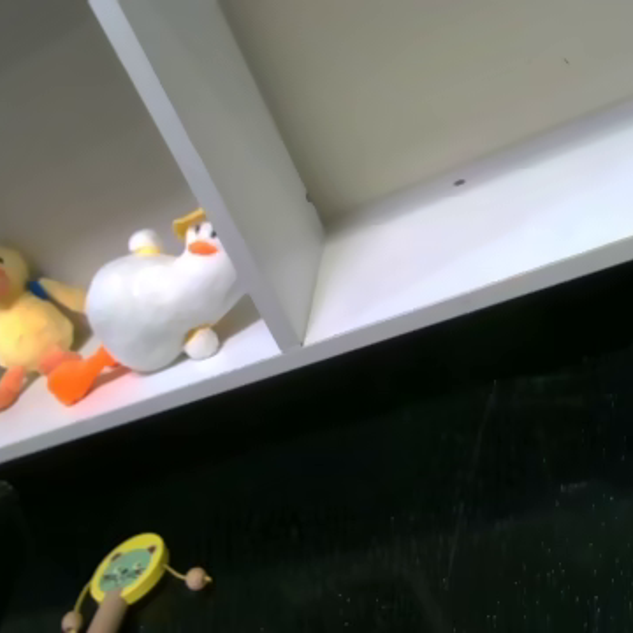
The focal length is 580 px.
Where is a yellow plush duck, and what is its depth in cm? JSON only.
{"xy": [21, 326], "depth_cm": 46.3}
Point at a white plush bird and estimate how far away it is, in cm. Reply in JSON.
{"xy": [162, 296], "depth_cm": 34.8}
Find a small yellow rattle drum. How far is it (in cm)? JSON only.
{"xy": [134, 565], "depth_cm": 35.0}
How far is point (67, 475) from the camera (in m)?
0.506
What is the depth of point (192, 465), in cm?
43.4
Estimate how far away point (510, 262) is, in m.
0.300
